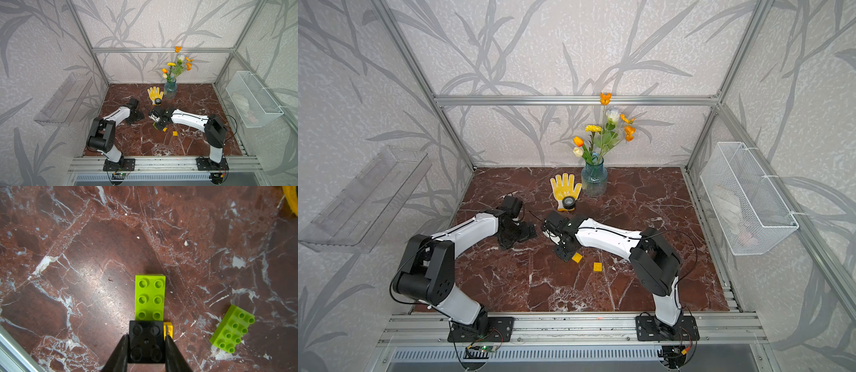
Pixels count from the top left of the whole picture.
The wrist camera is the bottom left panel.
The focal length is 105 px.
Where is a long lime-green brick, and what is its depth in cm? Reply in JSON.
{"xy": [150, 297], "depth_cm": 11.1}
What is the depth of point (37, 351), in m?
0.165
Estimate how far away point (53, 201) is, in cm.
13.2
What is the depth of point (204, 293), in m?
0.153
